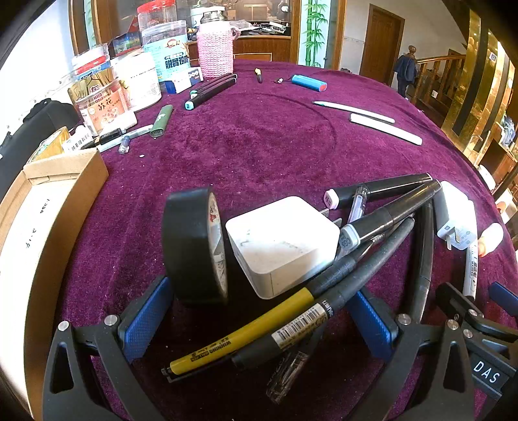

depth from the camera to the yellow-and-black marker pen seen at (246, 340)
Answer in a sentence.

The estimated depth of the yellow-and-black marker pen seen at (246, 340) from the camera is 7.8cm.

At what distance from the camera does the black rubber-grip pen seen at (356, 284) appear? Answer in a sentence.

In camera coordinates, the black rubber-grip pen seen at (356, 284) has a depth of 8.4cm.

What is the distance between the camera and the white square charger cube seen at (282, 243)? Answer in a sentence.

The white square charger cube seen at (282, 243) lies at roughly 9.3cm from the camera.

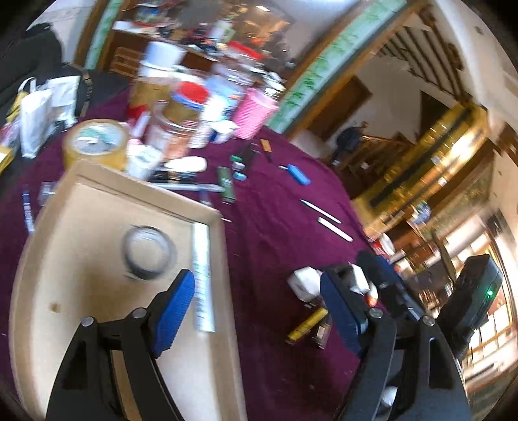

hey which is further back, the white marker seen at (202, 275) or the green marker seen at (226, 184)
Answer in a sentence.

Of the white marker seen at (202, 275) and the green marker seen at (226, 184), the one farther from the camera is the green marker.

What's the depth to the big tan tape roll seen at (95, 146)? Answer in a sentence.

From the look of it, the big tan tape roll seen at (95, 146) is 20.9cm from the camera.

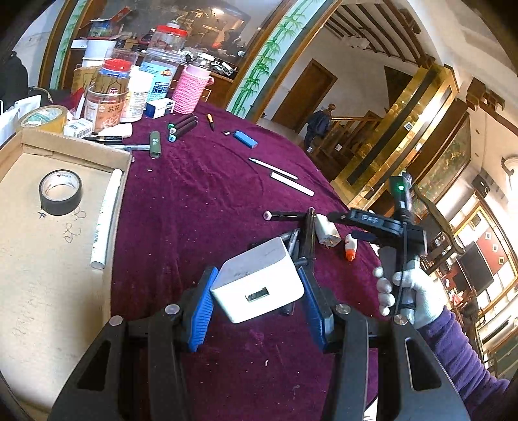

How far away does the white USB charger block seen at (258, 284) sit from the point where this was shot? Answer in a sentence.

The camera sees the white USB charger block seen at (258, 284) at a depth of 9.6cm.

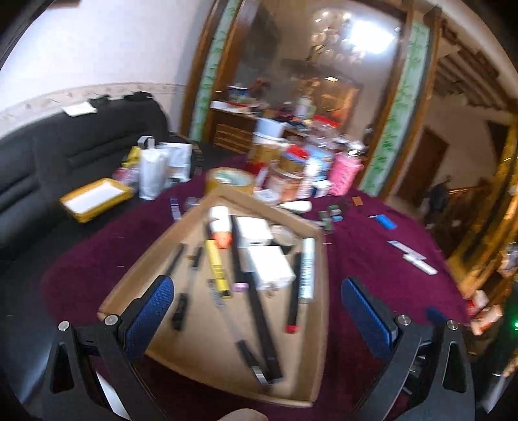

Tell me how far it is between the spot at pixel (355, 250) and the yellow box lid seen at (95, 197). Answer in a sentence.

Taking depth into account, the spot at pixel (355, 250) and the yellow box lid seen at (95, 197) are 100.1cm apart.

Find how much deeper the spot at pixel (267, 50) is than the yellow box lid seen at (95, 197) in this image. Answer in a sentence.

From the camera, the spot at pixel (267, 50) is more distant than the yellow box lid seen at (95, 197) by 47.1cm.

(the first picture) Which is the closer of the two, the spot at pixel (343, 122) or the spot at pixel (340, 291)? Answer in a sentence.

Of the two, the spot at pixel (343, 122) and the spot at pixel (340, 291), the one nearest the camera is the spot at pixel (340, 291).

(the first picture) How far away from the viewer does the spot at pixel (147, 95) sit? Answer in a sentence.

Measured from the camera, the spot at pixel (147, 95) is 26.6cm away.

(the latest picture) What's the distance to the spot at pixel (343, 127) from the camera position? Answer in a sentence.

The spot at pixel (343, 127) sits 127.6cm from the camera.

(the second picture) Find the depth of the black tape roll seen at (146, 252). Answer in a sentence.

The black tape roll seen at (146, 252) has a depth from the camera of 19.8cm.

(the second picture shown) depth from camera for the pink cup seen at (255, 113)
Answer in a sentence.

Relative to the camera, the pink cup seen at (255, 113) sits at a depth of 46.3cm.

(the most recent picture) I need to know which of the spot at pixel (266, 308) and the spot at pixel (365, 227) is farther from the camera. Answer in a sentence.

Of the spot at pixel (266, 308) and the spot at pixel (365, 227), the camera is farther from the spot at pixel (365, 227).

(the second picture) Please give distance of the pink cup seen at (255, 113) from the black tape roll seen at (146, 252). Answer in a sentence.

The straight-line distance between the pink cup seen at (255, 113) and the black tape roll seen at (146, 252) is 42.4cm.

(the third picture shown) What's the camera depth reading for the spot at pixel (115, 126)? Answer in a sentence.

From the lens, the spot at pixel (115, 126) is about 25.8cm away.

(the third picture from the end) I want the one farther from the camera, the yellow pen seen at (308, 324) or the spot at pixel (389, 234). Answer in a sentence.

From the camera's viewpoint, the farther of the yellow pen seen at (308, 324) and the spot at pixel (389, 234) is the spot at pixel (389, 234).

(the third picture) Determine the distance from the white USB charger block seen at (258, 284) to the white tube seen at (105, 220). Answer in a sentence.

The straight-line distance between the white USB charger block seen at (258, 284) and the white tube seen at (105, 220) is 17.1cm.

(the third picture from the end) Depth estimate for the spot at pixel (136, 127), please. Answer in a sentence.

The spot at pixel (136, 127) lies at roughly 27.3cm from the camera.

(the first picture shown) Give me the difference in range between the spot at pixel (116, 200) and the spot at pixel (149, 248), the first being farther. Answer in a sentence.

Relative to the camera, the spot at pixel (116, 200) is deeper than the spot at pixel (149, 248) by 2.7cm.

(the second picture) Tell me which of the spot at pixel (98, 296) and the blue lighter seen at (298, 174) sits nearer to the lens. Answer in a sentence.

Depth-wise, of the spot at pixel (98, 296) and the blue lighter seen at (298, 174), the nearer is the spot at pixel (98, 296).

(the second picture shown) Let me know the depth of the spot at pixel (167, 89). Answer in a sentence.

From the look of it, the spot at pixel (167, 89) is 25.5cm from the camera.

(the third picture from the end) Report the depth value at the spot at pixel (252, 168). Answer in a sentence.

The depth of the spot at pixel (252, 168) is 46.2cm.

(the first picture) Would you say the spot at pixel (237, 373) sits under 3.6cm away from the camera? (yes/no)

no

